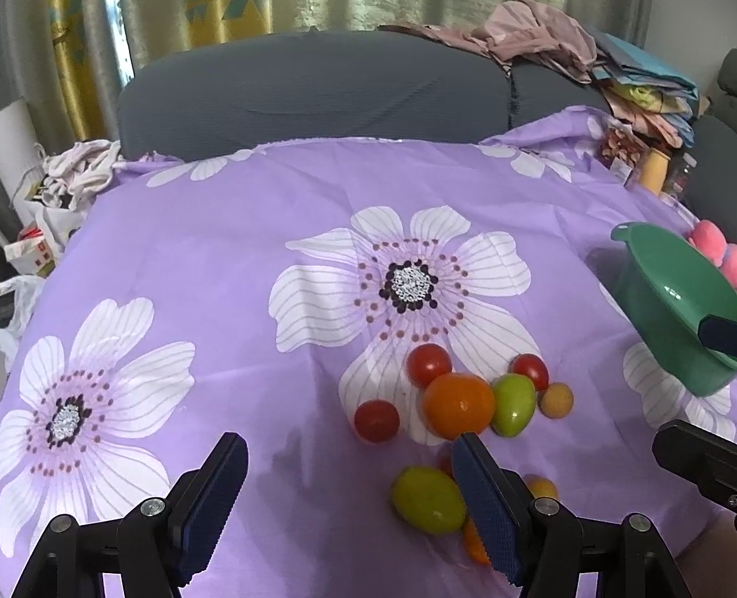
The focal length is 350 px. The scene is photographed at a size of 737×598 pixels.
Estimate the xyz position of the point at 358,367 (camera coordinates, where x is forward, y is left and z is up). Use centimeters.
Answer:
(23.9, 0.7, -4.7)

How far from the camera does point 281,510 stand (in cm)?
15.9

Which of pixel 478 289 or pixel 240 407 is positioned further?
pixel 478 289

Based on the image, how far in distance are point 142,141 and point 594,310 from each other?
0.721 m

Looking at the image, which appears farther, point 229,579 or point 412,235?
point 412,235

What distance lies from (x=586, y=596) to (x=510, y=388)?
145 mm

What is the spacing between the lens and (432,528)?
5.94 inches

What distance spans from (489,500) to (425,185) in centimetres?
40.1

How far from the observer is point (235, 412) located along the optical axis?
20.2 centimetres

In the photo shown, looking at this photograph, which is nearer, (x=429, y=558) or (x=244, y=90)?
(x=429, y=558)

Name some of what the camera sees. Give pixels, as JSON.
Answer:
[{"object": "pink toy", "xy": [723, 252]}, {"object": "green bowl", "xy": [678, 302]}]

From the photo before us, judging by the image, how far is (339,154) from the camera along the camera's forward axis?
49.6 centimetres

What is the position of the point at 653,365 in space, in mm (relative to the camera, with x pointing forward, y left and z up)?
(215, -237, -44)

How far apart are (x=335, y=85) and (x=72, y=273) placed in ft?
1.648

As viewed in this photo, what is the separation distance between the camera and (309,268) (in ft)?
0.917

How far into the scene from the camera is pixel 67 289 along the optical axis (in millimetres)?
288

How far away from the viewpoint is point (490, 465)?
87 millimetres

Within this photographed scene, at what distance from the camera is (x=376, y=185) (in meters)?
0.423
